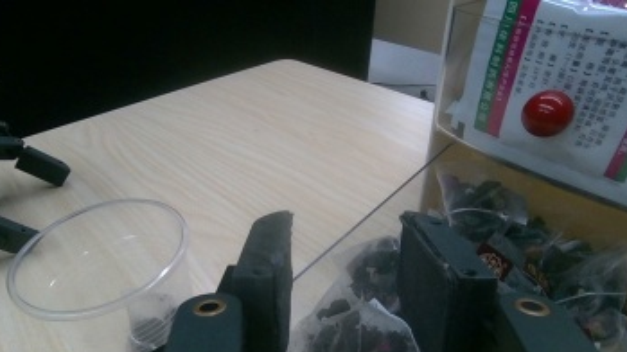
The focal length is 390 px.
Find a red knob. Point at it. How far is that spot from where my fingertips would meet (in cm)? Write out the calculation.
Where the fingertips would meet: pixel (341, 238), depth ≈ 11.2 cm
Red knob: pixel (550, 108), depth ≈ 14.3 cm
Forward = object depth - fingertip depth = 14.3 - 11.2 = 3.1 cm
Right of the fingertips ≈ 8.0 cm
Down from the fingertips ≈ -4.6 cm
Total distance = √(forward² + right² + down²) = √(3.1² + 8.0² + (-4.6)²) = 9.7 cm
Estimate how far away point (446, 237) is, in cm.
8.7
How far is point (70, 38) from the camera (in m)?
0.730
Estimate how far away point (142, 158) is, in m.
0.402
